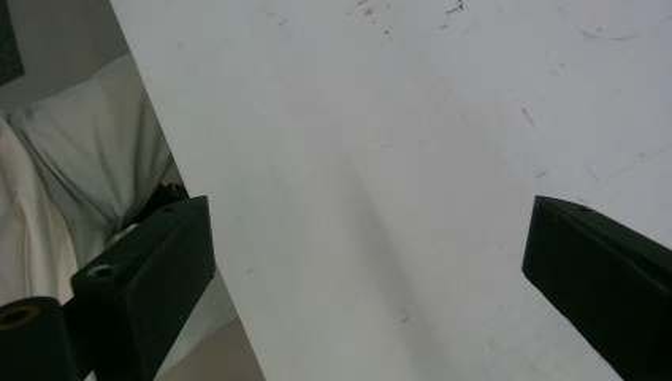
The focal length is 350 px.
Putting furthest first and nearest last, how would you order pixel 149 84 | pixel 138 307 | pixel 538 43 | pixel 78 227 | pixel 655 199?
1. pixel 78 227
2. pixel 149 84
3. pixel 538 43
4. pixel 655 199
5. pixel 138 307

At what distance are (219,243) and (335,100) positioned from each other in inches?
5.15

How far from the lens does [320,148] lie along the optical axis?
24.4 cm

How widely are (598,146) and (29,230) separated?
0.509m

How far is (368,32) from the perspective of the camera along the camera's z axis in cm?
25.5

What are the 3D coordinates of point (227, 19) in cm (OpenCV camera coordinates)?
(-8.6, -13.7, 27.4)

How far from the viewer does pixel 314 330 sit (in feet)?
0.733

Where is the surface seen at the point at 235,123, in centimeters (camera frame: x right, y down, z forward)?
(-7.4, -5.1, 25.7)

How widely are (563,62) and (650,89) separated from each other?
5.5 centimetres

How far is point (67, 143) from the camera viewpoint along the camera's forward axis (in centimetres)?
41.2

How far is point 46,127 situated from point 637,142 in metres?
0.579

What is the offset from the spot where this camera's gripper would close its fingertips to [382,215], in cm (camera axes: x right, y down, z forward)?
(2.3, 0.8, 11.8)

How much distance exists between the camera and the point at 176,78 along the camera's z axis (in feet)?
0.887

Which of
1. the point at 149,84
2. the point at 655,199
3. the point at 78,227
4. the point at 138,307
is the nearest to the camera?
the point at 138,307

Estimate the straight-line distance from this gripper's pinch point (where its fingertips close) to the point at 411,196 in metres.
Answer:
0.125

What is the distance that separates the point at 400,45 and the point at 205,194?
0.178 m

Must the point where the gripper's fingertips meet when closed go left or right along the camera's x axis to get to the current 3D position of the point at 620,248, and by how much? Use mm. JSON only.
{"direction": "right", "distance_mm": 49}

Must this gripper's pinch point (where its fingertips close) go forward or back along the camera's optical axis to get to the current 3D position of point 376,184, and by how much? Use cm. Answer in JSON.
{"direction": "forward", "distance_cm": 12.2}

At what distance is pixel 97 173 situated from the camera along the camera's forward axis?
424 mm

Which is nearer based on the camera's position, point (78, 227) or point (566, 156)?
point (566, 156)

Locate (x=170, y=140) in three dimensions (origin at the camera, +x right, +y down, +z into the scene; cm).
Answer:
(-12.5, -3.8, 26.1)

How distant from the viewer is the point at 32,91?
104.3 centimetres

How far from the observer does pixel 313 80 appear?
25.4 cm

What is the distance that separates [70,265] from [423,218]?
0.372m

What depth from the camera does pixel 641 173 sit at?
214 millimetres

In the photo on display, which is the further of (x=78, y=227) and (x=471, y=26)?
(x=78, y=227)

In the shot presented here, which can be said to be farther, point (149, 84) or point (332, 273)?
point (149, 84)
